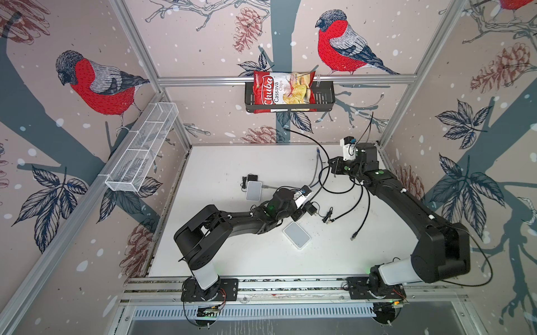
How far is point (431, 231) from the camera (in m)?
0.435
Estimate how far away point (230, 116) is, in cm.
115.4
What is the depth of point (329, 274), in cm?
78.5
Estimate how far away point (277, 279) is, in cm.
77.4
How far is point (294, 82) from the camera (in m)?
0.884
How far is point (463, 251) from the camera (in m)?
0.435
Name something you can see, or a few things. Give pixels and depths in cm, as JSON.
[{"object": "black adapter with bundled cord", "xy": [250, 177], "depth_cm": 105.1}, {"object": "red cassava chips bag", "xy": [270, 87], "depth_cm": 90.7}]
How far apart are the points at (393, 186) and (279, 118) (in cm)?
74.3
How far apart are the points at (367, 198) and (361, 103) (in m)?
0.503
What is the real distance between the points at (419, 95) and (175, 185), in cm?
134.1
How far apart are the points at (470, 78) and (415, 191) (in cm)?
52.1
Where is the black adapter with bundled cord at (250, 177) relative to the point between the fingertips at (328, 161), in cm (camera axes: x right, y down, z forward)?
-35.6, 8.4, 18.3
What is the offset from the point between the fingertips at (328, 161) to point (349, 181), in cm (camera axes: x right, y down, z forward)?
5.4, 7.6, -9.8
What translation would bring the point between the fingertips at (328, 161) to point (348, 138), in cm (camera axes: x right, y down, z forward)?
4.6, -8.6, -10.0
